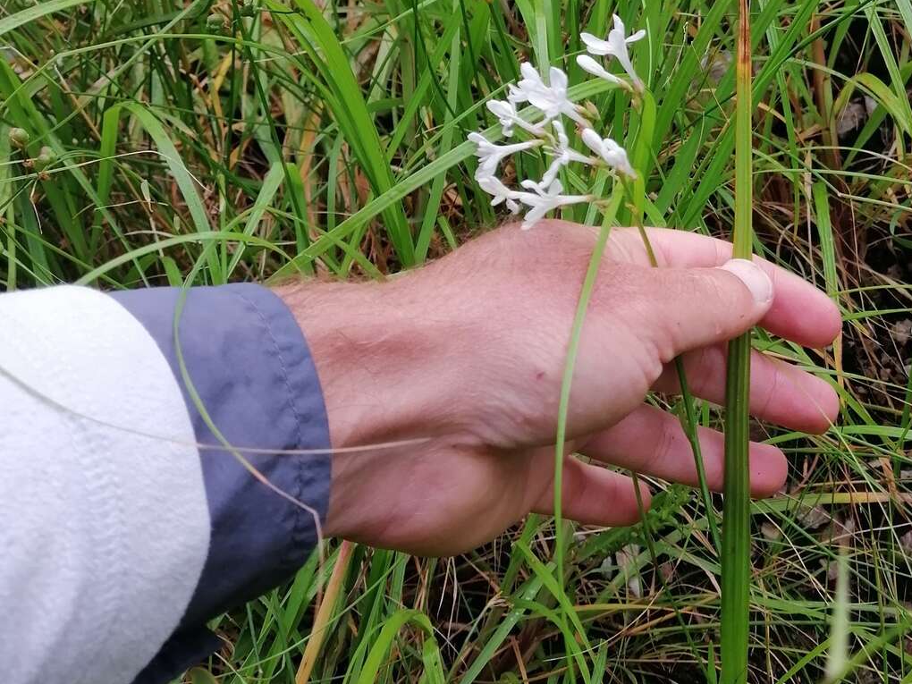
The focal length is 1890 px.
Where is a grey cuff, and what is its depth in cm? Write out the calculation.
Pixel: (242, 448)
Endpoints: (213, 649), (242, 286)
Span in the image = √((242 - 213)² + (649 - 286)²) = 364 px
Real span ≈ 10.8 cm
Distance = focal length × real span / span in the image = 1890 × 10.8 / 364 = 56.1 cm
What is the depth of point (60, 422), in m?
0.530
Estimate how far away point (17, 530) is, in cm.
51.9
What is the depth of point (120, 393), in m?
0.543
